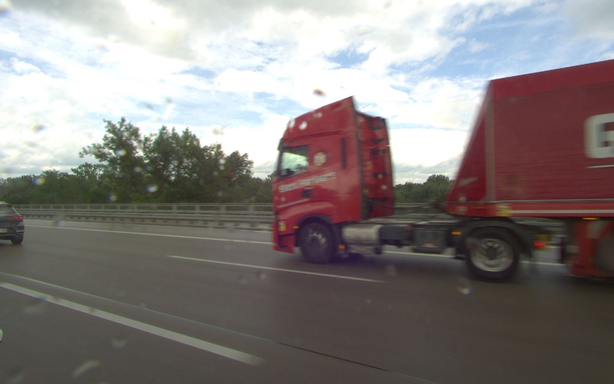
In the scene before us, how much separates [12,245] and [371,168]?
12.1m

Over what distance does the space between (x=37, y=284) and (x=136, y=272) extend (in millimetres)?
1672

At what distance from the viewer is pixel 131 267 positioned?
7595mm

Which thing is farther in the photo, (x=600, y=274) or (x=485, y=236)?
(x=600, y=274)

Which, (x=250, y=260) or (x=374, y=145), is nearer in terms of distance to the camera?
(x=374, y=145)

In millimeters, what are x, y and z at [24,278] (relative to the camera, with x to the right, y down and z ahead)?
(-5527, 1633, 6412)

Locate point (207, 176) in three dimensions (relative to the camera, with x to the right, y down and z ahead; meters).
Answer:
(-14.78, -2.15, 49.39)

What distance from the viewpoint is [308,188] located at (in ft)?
27.3

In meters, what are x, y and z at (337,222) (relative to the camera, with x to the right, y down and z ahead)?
(0.82, 0.80, 8.97)

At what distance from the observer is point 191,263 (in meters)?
8.33

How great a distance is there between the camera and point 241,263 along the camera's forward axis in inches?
324

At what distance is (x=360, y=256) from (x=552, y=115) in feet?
17.5

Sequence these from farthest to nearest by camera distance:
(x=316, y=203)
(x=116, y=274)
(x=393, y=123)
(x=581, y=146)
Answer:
(x=393, y=123) → (x=316, y=203) → (x=116, y=274) → (x=581, y=146)

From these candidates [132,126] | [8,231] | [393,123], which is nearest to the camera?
[393,123]

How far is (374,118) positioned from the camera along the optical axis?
299 inches

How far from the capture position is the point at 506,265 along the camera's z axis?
6.21m

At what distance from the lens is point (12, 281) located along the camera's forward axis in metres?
6.18

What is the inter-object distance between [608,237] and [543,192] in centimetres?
152

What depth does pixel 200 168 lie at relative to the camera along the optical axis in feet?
166

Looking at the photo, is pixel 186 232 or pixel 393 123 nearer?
pixel 393 123

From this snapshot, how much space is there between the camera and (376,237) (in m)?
7.50

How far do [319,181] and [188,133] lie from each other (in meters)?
48.2

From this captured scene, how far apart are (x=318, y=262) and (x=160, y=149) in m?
43.6
